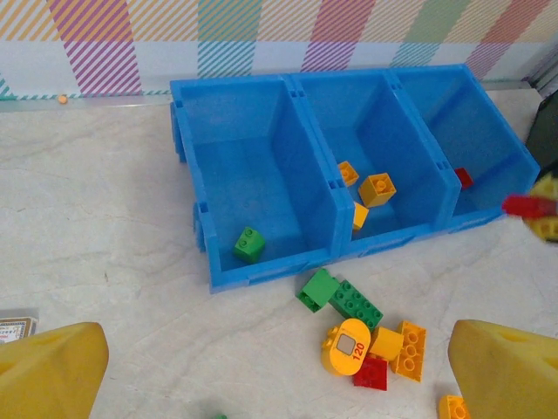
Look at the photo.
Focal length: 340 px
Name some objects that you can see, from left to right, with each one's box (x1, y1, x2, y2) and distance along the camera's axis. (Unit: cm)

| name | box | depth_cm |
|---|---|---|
| blue plastic bin | [171, 76, 344, 292] | 51.2 |
| green toy block | [233, 227, 265, 264] | 41.4 |
| blue plastic bin | [292, 70, 460, 258] | 54.9 |
| green toy block | [296, 269, 339, 313] | 40.8 |
| yellow toy scale block | [321, 319, 371, 375] | 37.9 |
| green toy block | [329, 279, 383, 331] | 42.0 |
| yellow toy scale block | [338, 161, 359, 187] | 50.9 |
| yellow toy scale block | [352, 202, 369, 232] | 46.2 |
| red toy block | [353, 355, 388, 391] | 38.7 |
| yellow toy scale block | [358, 173, 396, 208] | 47.5 |
| yellow toy scale block | [368, 326, 404, 361] | 39.6 |
| yellow toy scale block | [390, 320, 426, 382] | 40.0 |
| blue plastic bin | [395, 65, 539, 231] | 53.9 |
| red toy block | [454, 168, 473, 190] | 54.5 |

